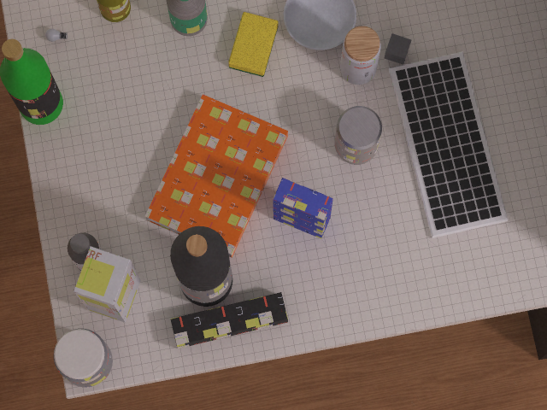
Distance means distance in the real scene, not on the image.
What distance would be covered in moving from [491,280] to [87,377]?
2.241 feet

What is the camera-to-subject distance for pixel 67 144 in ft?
8.861

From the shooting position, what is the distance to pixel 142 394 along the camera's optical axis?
3.485 metres

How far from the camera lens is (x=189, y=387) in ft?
11.443

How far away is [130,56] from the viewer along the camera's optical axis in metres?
2.734

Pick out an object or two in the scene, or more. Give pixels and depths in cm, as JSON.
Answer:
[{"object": "jar", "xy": [83, 358], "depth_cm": 251.3}, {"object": "box", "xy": [302, 207], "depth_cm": 251.6}]

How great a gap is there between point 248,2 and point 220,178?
32.5 centimetres

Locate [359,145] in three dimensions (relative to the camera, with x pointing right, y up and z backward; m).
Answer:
(0.139, 0.096, -2.584)

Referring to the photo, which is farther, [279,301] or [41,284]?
[41,284]

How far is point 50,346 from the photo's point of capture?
11.511 ft

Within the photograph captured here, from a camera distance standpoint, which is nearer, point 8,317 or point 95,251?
point 95,251

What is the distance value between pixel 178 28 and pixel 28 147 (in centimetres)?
32.3

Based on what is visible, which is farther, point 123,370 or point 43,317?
point 43,317

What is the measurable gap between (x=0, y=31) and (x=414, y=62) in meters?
1.296

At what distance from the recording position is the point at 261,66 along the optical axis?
2.699m

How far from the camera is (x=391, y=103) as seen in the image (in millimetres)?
2713

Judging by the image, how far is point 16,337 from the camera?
351.3cm

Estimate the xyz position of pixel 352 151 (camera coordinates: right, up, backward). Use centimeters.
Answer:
(12.9, 8.7, -260.5)
